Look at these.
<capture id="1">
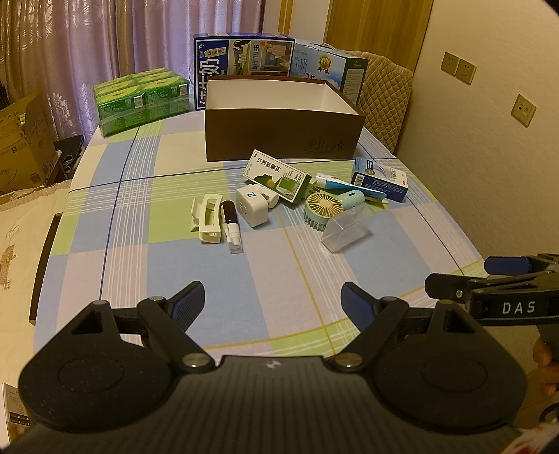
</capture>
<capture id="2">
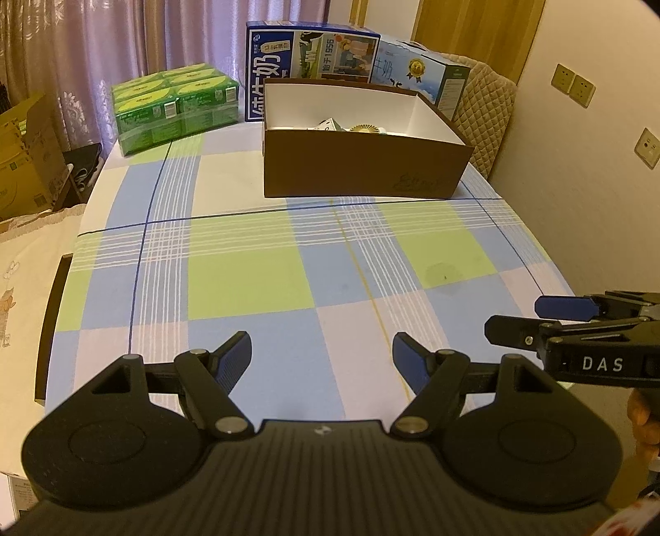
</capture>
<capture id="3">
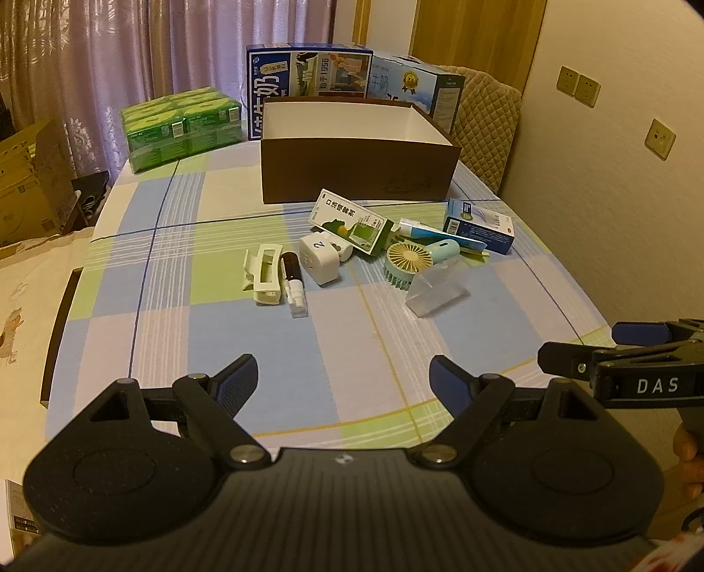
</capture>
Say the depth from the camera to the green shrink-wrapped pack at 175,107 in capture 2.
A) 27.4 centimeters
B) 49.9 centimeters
B
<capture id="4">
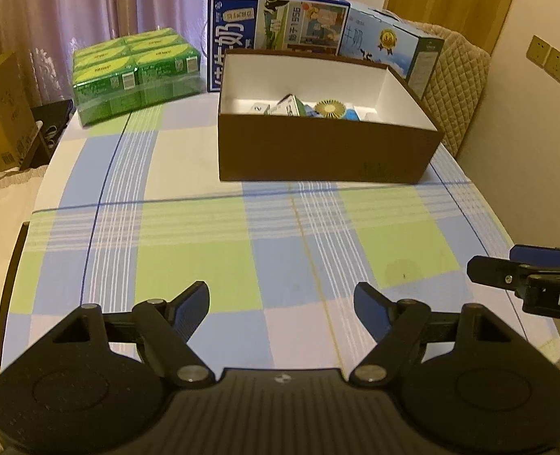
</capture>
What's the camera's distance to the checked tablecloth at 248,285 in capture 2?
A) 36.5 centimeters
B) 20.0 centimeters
A
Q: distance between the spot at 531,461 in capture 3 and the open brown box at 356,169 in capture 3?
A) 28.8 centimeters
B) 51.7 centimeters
B
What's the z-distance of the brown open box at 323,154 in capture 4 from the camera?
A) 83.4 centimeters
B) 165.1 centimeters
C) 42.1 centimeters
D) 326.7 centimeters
C
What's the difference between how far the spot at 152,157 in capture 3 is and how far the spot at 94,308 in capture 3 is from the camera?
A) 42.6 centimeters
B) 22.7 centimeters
B
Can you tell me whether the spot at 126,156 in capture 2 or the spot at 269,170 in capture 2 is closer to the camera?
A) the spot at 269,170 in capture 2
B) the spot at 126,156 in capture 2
A
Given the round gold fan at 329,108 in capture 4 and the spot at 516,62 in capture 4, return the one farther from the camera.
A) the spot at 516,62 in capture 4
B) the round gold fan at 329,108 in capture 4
A
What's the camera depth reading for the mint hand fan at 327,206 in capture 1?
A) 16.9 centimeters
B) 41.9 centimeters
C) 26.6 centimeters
B
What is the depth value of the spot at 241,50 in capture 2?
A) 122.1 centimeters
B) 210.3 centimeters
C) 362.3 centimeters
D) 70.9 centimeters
A
